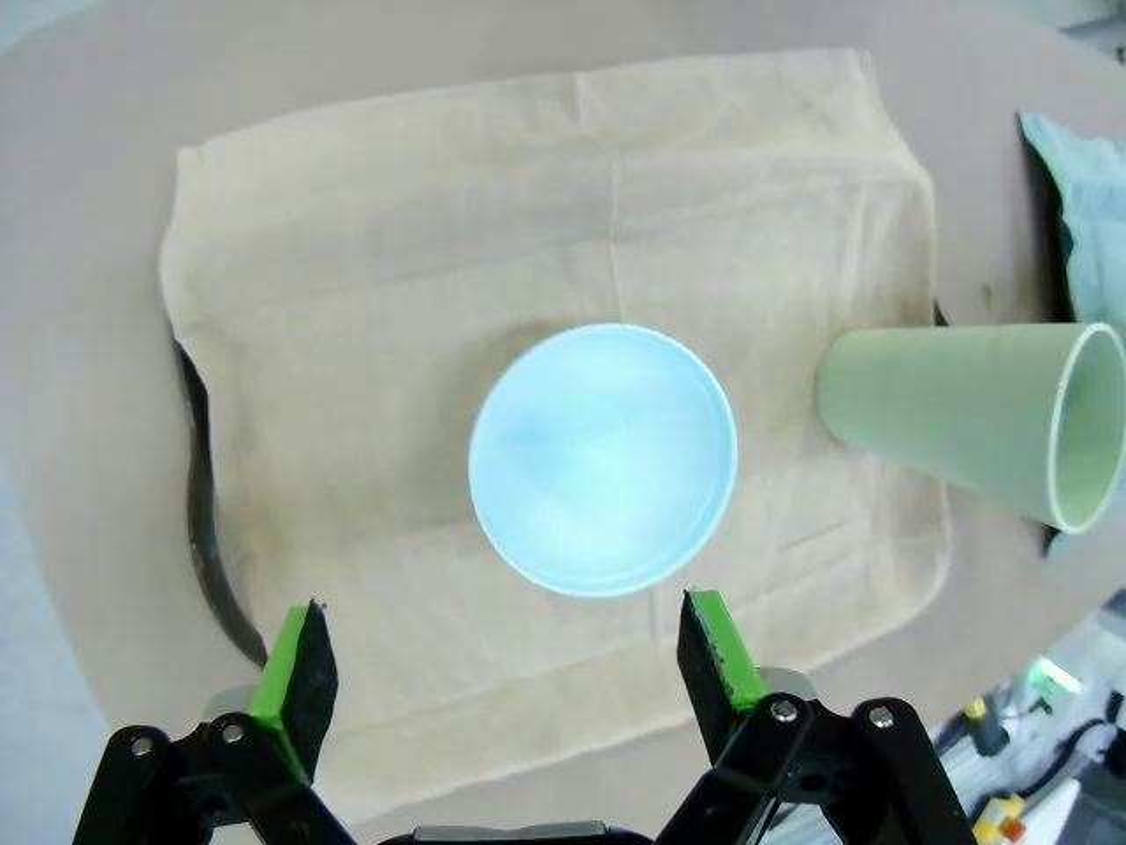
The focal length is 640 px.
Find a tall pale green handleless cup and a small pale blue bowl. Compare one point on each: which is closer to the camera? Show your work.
Tall pale green handleless cup: at (1007, 412), depth ≈ 20.8 cm
Small pale blue bowl: at (604, 453), depth ≈ 29.7 cm
Compare the depths: 20.8 < 29.7
Answer: tall pale green handleless cup
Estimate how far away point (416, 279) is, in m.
0.277
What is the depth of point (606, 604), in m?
0.325
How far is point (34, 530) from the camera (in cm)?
25.1
